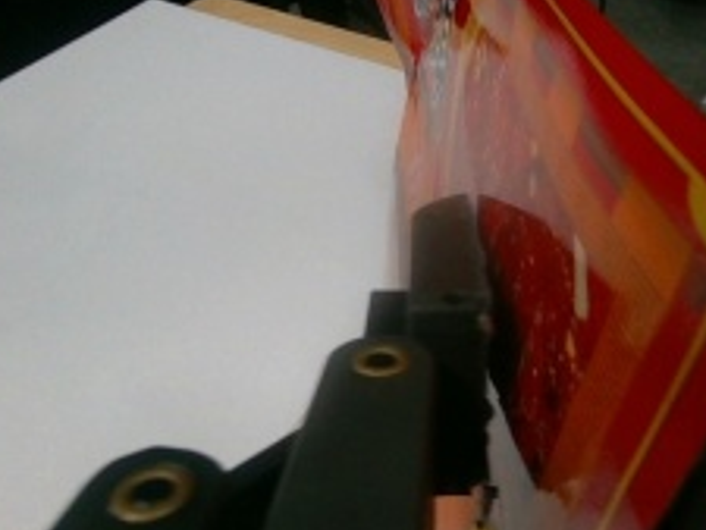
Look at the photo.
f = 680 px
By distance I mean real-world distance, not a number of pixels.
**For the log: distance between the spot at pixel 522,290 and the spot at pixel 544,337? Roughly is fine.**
about 8mm

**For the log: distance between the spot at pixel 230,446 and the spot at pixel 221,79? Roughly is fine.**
about 356mm

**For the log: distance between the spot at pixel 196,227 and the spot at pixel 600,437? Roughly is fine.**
about 424mm

